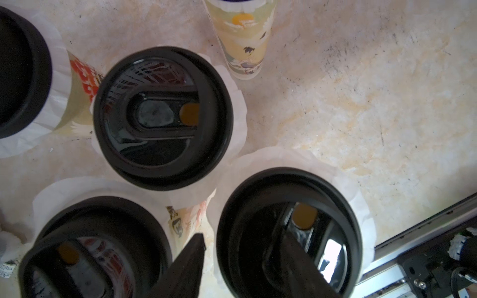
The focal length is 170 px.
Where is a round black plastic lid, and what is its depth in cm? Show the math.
Location: (264, 202)
Edge pixels: (217, 232), (359, 232)
Span in pixels = 359 − 217 = 142 px
True span ≈ 8.3 cm
Distance = focal length × true span ÷ span in pixels = 170 × 8.3 ÷ 142 = 9.9 cm
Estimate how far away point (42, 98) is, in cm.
11.9
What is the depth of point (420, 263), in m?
0.254
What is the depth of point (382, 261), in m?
0.266
